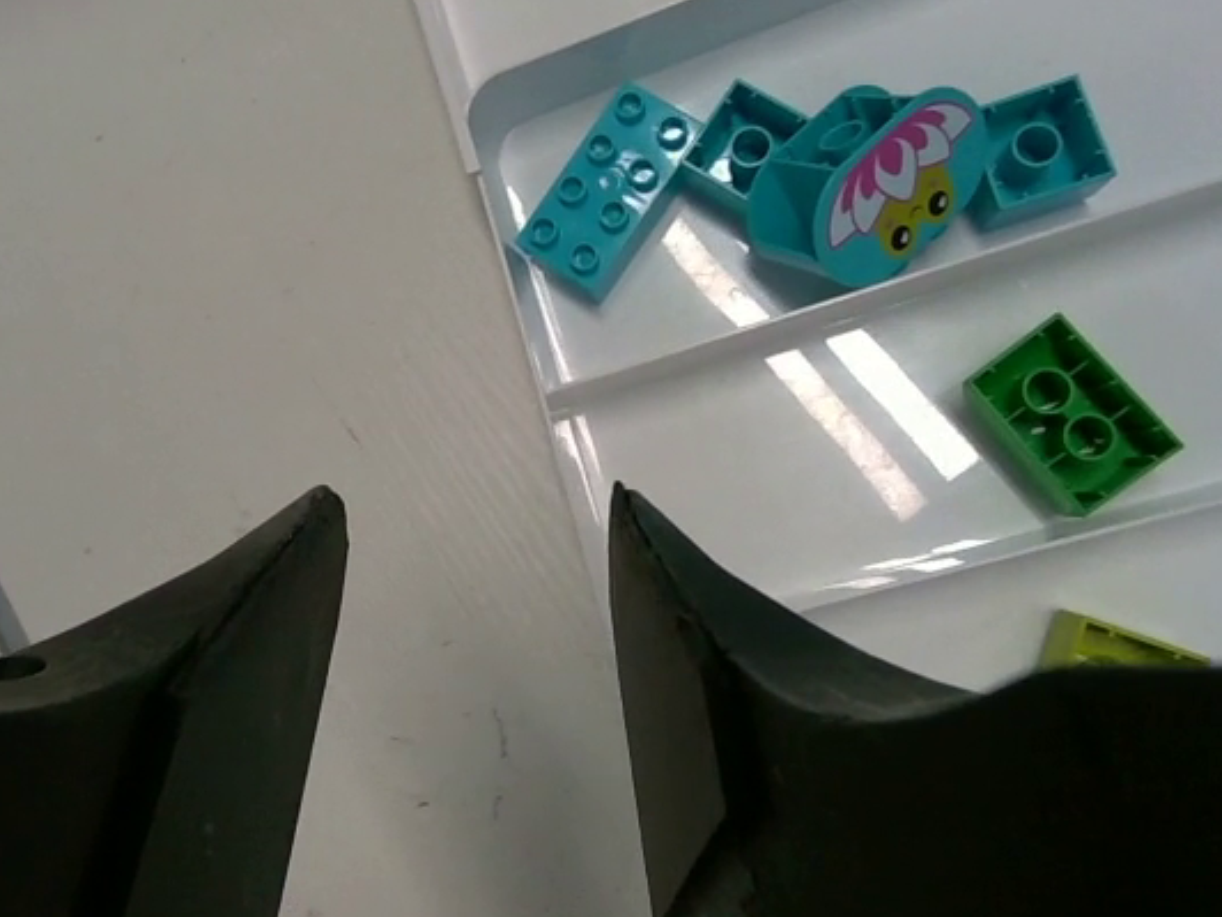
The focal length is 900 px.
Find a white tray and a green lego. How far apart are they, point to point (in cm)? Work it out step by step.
White tray: at (779, 410), depth ≈ 28.7 cm
Green lego: at (1076, 430), depth ≈ 25.3 cm
Gap across the image ≈ 7.5 cm
Depth gap = 28.7 - 25.3 = 3.4 cm
Distance = √(gap across the image² + depth gap²) = √(7.5² + 3.4²) = 8.2 cm
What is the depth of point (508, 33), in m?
0.325
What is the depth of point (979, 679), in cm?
26.4
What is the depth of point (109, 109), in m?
0.370
